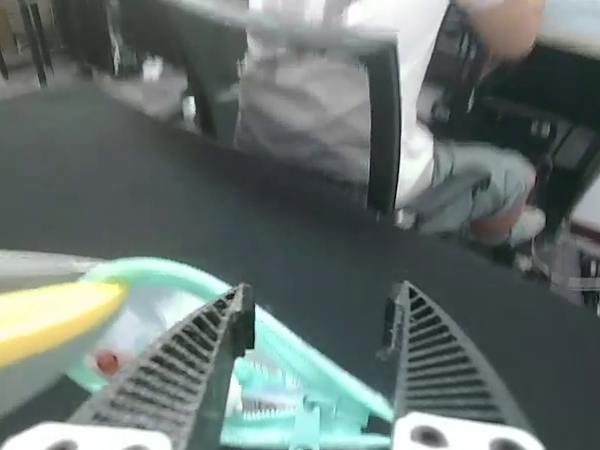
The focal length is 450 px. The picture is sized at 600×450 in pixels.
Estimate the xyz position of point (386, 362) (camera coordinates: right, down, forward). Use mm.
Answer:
(70, 111, 371)

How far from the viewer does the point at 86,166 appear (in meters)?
0.517

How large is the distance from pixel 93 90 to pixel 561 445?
663 mm

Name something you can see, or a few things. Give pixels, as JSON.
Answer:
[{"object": "chair", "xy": [384, 124]}]

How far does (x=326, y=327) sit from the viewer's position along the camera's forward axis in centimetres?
39.2

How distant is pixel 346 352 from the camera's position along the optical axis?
14.79 inches

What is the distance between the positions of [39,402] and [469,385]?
1.087ft

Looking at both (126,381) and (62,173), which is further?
(62,173)

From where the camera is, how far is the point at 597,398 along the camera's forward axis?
0.367 m

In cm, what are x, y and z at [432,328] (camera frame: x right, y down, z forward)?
(3.1, 2.4, 10.8)

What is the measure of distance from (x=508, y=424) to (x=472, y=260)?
40.5 centimetres

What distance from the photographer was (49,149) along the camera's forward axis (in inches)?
20.95

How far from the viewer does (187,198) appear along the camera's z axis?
0.497 metres

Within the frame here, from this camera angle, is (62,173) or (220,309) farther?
(62,173)

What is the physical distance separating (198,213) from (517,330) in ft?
1.065

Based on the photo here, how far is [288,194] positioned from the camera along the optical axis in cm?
51.6

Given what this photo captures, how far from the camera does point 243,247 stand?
0.452 metres

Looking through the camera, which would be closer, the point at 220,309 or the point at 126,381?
the point at 126,381
